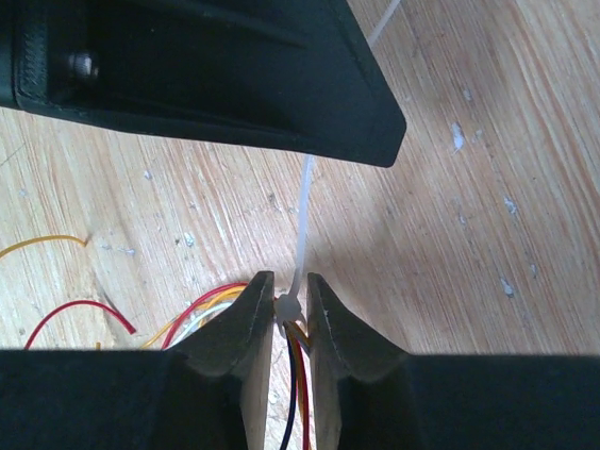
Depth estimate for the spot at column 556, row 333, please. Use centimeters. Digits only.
13.0
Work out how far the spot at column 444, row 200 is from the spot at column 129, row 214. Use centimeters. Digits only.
13.9
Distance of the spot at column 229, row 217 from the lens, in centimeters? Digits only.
17.3
